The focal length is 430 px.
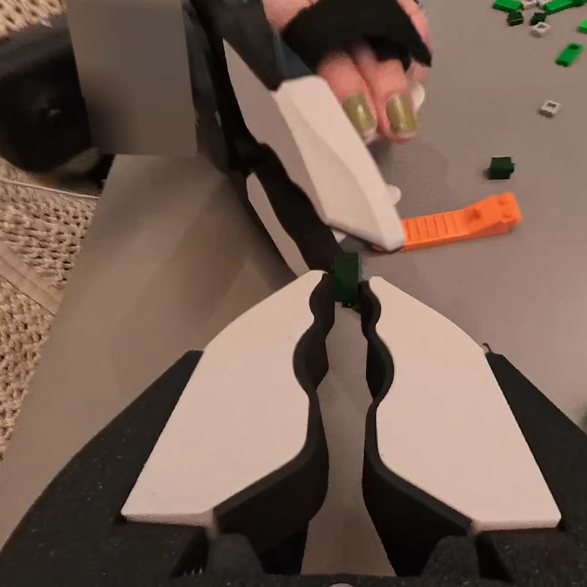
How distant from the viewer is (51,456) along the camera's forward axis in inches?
8.54

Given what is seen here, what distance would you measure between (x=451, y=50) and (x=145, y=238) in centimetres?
22.1

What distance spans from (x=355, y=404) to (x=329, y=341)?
3.3 cm

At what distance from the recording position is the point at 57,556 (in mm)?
61

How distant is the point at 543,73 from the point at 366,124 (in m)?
0.18

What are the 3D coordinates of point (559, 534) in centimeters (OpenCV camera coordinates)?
(3.8, 3.4, 5.6)

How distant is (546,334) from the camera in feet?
0.58

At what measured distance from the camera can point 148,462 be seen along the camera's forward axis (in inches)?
2.86

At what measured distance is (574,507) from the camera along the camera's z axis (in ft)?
0.19

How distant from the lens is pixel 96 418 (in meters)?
0.22

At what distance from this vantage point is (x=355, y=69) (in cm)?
14.8

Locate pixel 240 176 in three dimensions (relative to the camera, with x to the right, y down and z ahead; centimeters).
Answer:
(-2.4, -5.5, 21.5)

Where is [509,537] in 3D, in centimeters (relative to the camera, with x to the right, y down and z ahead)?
(3.1, 3.5, 5.6)

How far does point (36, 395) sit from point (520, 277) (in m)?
0.25

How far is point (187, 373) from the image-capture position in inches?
3.57

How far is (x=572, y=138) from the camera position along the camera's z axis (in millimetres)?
217
